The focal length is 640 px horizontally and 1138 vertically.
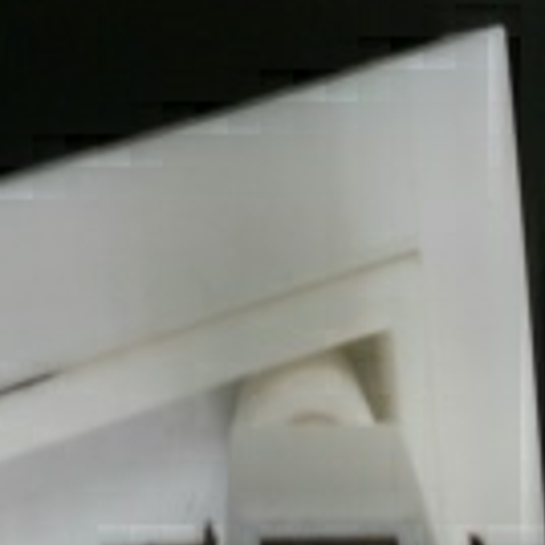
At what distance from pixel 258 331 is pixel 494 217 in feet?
0.151

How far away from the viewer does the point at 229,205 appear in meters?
0.118

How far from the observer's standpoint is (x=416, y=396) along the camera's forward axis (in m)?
0.123

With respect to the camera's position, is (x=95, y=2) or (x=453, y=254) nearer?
(x=453, y=254)

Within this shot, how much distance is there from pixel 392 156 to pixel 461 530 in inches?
1.77

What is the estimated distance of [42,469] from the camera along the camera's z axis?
149 millimetres

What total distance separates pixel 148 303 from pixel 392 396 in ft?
0.156

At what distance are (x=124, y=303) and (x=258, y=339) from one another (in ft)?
0.082

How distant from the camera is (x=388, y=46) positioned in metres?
0.144

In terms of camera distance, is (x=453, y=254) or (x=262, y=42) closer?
(x=453, y=254)

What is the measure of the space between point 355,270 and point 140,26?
0.058 metres

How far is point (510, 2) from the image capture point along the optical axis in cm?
14.4

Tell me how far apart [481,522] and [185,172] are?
7.0cm

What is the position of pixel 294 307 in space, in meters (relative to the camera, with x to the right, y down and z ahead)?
(0.004, 0.004, 0.121)

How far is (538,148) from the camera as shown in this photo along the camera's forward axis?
14.8cm

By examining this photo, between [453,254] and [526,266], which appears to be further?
[526,266]

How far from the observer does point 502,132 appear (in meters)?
0.118

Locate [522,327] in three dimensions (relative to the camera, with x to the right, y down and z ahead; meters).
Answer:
(0.048, 0.006, 0.121)

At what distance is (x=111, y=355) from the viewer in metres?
0.121

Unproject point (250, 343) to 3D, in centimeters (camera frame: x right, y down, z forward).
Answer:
(-0.4, 0.8, 12.1)

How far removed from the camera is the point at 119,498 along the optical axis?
0.494ft
